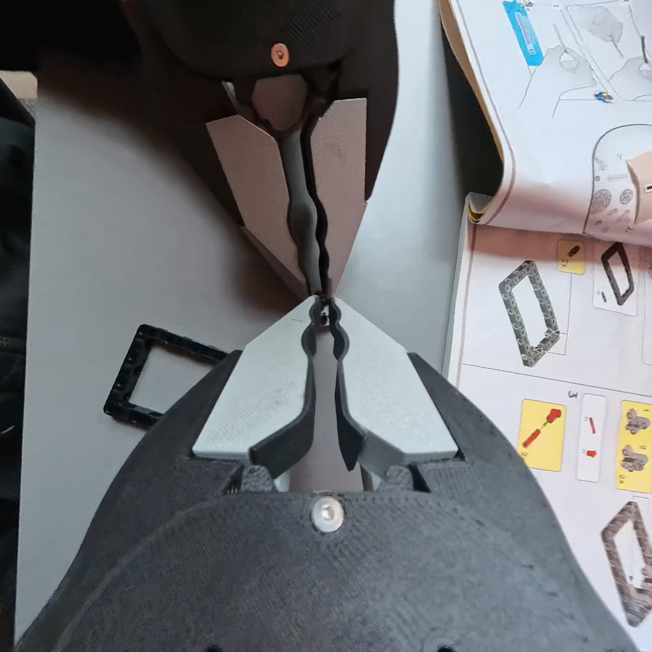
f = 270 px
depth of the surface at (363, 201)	13.4 cm.
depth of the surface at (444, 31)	20.5 cm.
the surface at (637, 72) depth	18.3 cm.
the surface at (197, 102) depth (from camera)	10.0 cm.
